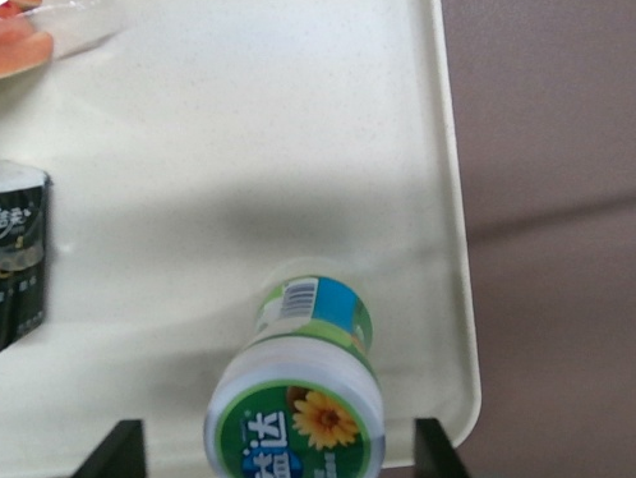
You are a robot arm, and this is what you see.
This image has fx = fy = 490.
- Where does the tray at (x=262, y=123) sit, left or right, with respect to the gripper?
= left
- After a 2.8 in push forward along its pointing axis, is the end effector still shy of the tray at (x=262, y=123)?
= No.
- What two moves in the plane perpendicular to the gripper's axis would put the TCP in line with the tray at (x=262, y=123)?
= 0.5 in to the left, 4.0 in up.
